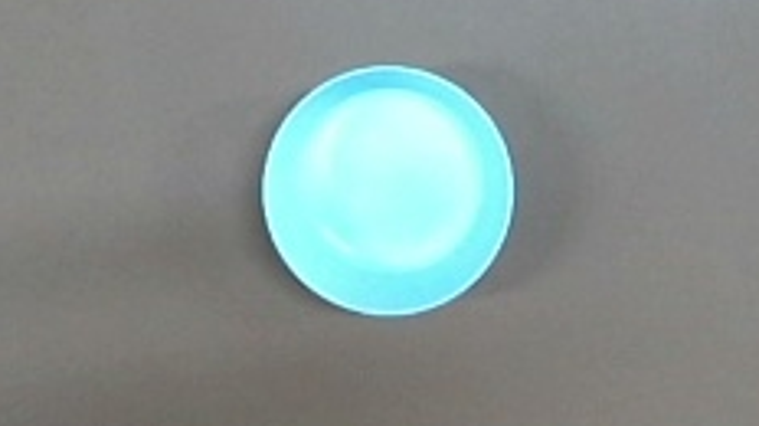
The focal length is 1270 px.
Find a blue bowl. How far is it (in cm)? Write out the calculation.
Position in the image: (387, 188)
Edge pixels: (260, 191), (515, 191)
Size in pixels = 515 − 260 = 255 px
True size ≈ 12.6 cm
Distance from the camera = focal length × true size / size in pixels = 1270 × 12.6 / 255 = 62.8 cm
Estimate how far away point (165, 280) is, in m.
0.657
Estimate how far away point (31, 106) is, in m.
0.652
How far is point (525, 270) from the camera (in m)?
0.652
